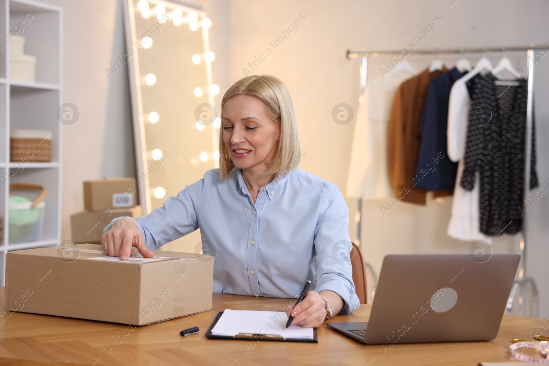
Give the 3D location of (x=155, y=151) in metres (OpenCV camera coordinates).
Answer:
(-0.77, -0.21, 3.17)

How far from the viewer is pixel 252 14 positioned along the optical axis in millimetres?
4059

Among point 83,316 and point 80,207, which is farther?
point 80,207

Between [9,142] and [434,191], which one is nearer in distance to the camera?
[9,142]

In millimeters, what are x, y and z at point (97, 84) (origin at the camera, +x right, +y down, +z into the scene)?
(-1088, -604, 2988)

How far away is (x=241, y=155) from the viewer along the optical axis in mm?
1434

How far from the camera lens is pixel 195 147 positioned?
3410 mm

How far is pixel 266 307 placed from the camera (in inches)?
48.9

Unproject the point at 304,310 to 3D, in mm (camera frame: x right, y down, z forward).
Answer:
(65, 280, 1069)

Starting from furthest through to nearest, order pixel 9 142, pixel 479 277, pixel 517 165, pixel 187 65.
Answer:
pixel 187 65 → pixel 517 165 → pixel 9 142 → pixel 479 277

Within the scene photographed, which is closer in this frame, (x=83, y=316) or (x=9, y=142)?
(x=83, y=316)

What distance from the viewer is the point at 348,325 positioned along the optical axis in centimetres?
111

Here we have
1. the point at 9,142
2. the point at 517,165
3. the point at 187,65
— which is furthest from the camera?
the point at 187,65

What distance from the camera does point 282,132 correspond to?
1479mm

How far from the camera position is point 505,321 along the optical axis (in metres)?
1.22

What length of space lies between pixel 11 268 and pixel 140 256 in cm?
30

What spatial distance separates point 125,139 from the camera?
126 inches

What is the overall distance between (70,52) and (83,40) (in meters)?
0.12

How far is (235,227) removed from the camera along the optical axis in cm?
148

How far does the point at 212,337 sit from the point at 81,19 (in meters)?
2.50

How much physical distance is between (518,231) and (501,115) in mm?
670

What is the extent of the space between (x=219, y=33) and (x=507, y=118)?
2359mm

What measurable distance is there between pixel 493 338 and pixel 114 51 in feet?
9.13
